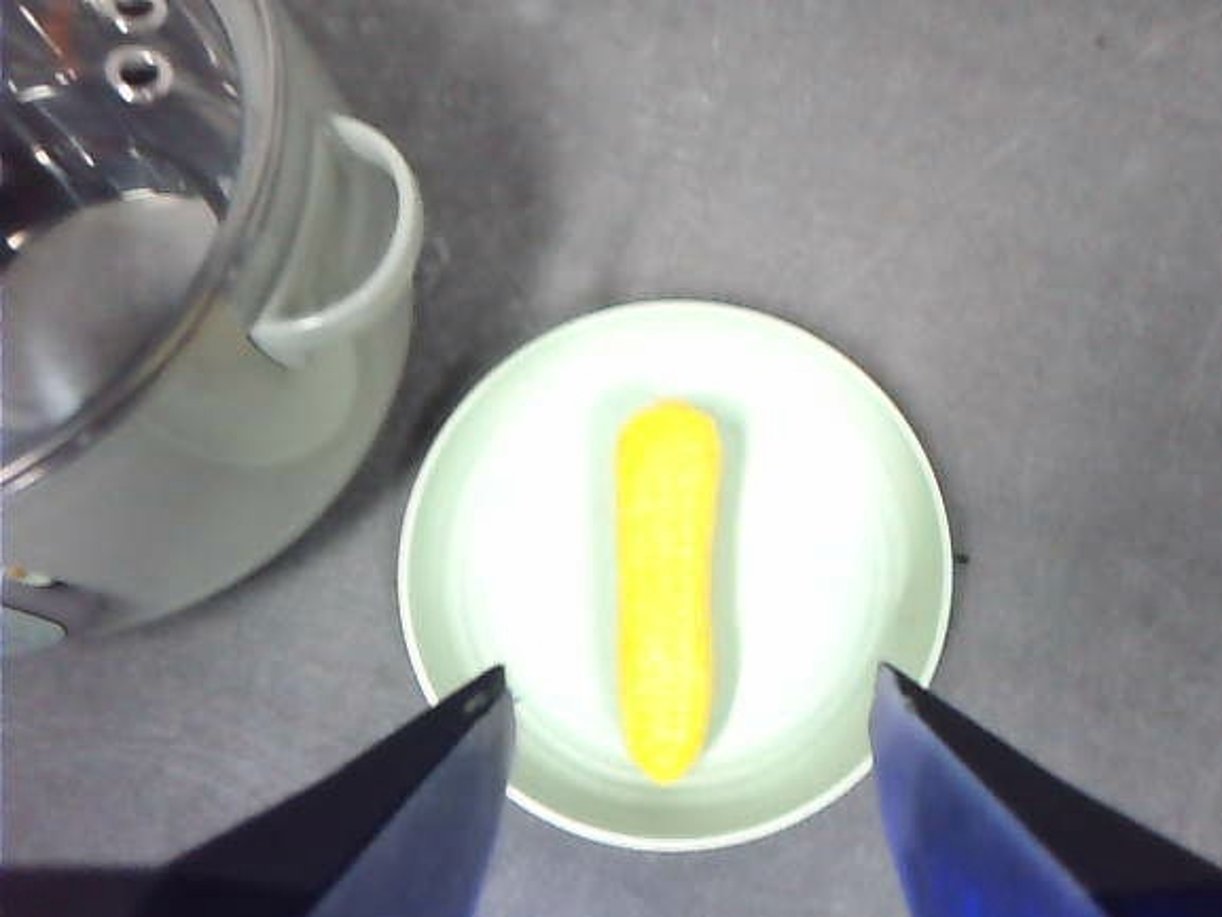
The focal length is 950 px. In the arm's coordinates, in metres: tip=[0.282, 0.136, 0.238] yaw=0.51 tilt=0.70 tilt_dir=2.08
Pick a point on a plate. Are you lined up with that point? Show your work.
Plate: at (850, 469)
Going straight down, the gripper lands at: (687, 772)
Error right in the image ~ 0.062 m
Error up in the image ~ 0.114 m
Image right, in the arm's axes = (cos(yaw), sin(yaw)) = (cos(0.51), sin(0.51)) = (0.873, 0.488)
Image up, in the arm's axes = (-sin(yaw), cos(yaw)) = (-0.488, 0.873)
Move = error right * image right + error up * image up = 0.062 * (0.873, 0.488) + 0.114 * (-0.488, 0.873) = (-0.002, 0.130) m
New position = tip + move = (0.282, 0.136) + (-0.002, 0.130) = (0.280, 0.266) m
Length of the move = sqrt((-0.002)**2 + 0.130**2) = 0.130 m
Lined up (within 0.02 m)? 0.130 >= 0.02, so no
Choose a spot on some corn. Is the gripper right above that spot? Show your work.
Corn: at (668, 583)
Going straight down, the gripper lands at: (687, 772)
Error right in the image ~ -0.008 m
Error up in the image ~ 0.062 m
Image right, in the arm's axes = (cos(yaw), sin(yaw)) = (cos(0.51), sin(0.51)) = (0.873, 0.488)
Image up, in the arm's axes = (-sin(yaw), cos(yaw)) = (-0.488, 0.873)
Move = error right * image right + error up * image up = -0.008 * (0.873, 0.488) + 0.062 * (-0.488, 0.873) = (-0.037, 0.050) m
New position = tip + move = (0.282, 0.136) + (-0.037, 0.050) = (0.245, 0.186) m
Length of the move = sqrt((-0.037)**2 + 0.050**2) = 0.062 m
Lined up (within 0.02 m)? 0.062 >= 0.02, so no
